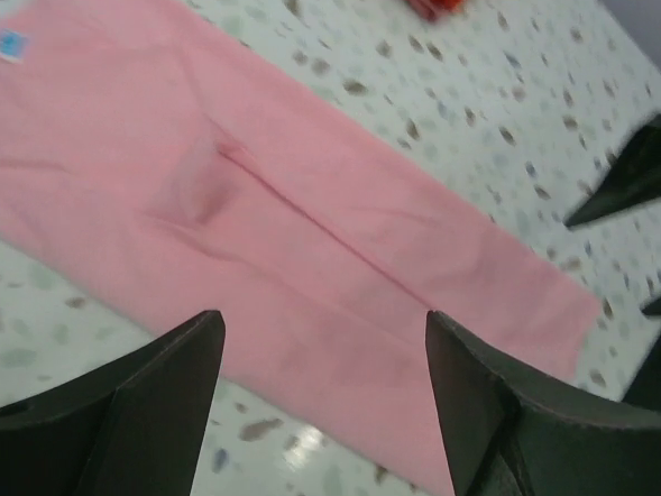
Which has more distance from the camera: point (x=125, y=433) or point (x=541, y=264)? The farther one is point (x=541, y=264).
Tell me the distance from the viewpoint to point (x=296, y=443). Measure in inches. Its depth is about 12.9 inches.
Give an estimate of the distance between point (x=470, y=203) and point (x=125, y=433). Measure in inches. 15.6 inches
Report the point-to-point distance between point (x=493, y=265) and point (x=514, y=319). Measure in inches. It comes to 2.1 inches.
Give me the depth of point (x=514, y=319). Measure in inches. It's 16.0 inches away.
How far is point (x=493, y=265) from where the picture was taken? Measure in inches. I'd estimate 16.4 inches.
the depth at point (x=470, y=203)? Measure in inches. I'd say 16.8 inches.
